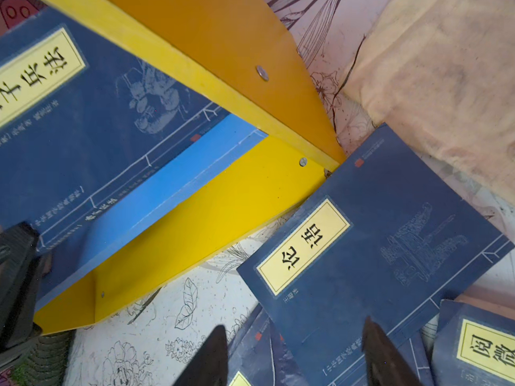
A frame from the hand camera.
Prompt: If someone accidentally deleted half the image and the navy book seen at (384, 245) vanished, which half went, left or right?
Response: right

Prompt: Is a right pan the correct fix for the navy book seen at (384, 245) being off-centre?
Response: yes

